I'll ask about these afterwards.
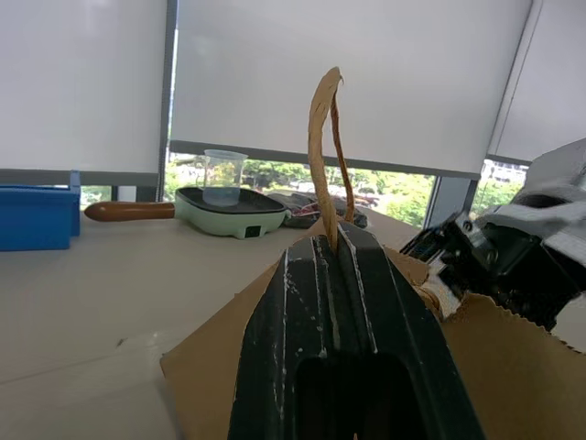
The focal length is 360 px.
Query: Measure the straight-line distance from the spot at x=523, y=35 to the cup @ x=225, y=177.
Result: 111.6cm.
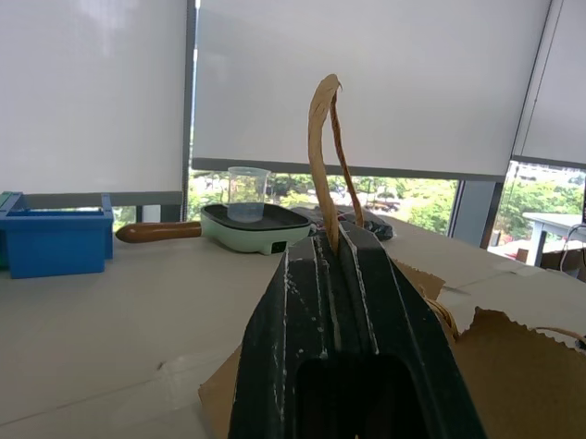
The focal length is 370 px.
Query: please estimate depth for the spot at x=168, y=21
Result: 69.8cm.
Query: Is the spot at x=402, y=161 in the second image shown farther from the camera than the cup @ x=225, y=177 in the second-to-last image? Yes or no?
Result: Yes.
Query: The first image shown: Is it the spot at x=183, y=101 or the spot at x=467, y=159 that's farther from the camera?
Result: The spot at x=467, y=159.
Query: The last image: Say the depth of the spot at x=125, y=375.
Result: 29.7cm.
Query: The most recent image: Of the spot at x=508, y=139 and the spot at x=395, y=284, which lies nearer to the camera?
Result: The spot at x=395, y=284.
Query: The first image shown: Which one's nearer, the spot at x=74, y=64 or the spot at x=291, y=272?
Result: The spot at x=291, y=272.
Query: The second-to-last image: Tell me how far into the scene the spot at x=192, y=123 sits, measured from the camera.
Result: 79.5cm.
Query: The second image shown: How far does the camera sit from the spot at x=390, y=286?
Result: 6.6cm.
